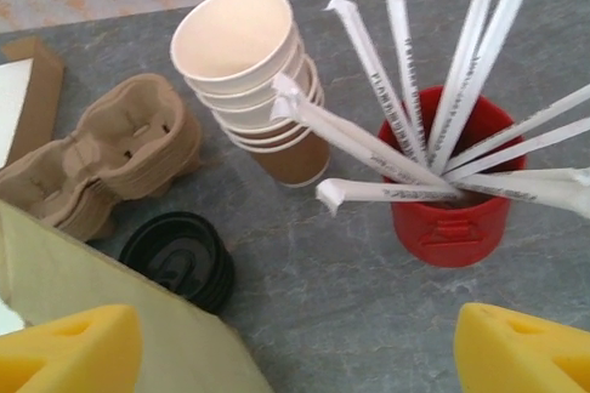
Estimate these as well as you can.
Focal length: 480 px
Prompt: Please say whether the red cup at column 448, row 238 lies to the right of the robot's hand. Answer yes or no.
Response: yes

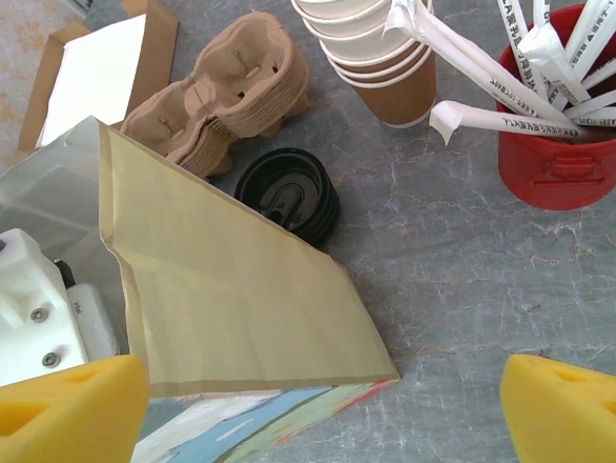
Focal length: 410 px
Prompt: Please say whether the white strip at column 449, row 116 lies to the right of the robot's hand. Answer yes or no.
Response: yes

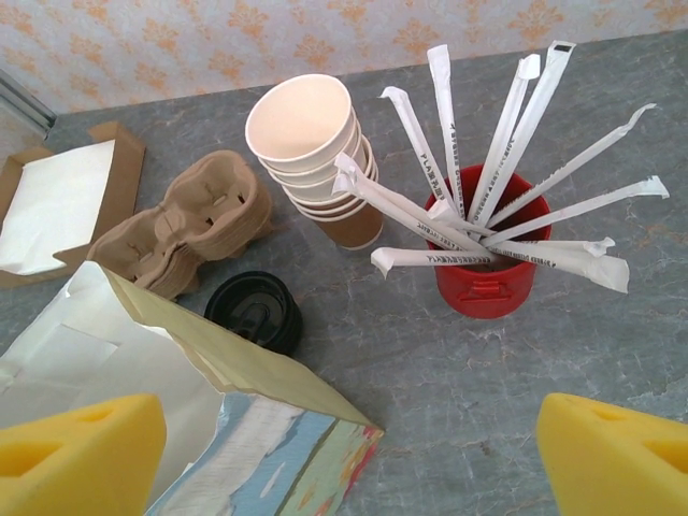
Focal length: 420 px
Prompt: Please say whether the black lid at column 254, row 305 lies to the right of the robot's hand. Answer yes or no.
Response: no

